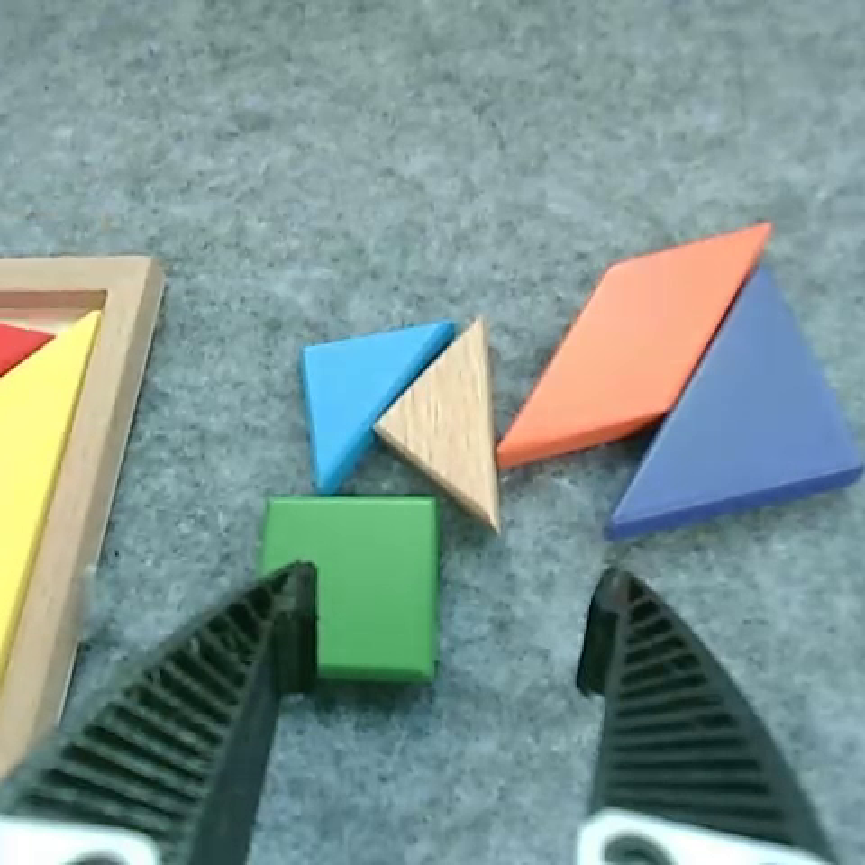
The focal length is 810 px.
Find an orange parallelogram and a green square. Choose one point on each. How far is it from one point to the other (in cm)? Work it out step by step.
Orange parallelogram: at (624, 361), depth: about 16.1 cm
Green square: at (372, 548), depth: about 15.6 cm
Offset in the image plane: about 6.2 cm
Depth offset = 16.1 - 15.6 = 0.5 cm
Straight-line distance = sqrt(offset in the image plane^2 + depth offset^2) = sqrt(6.2^2 + 0.5^2) = 6.2 cm
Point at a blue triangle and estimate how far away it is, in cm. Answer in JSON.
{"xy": [755, 433], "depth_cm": 14.9}
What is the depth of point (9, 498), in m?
0.18
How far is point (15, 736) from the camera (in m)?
0.16
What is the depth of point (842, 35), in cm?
19.1
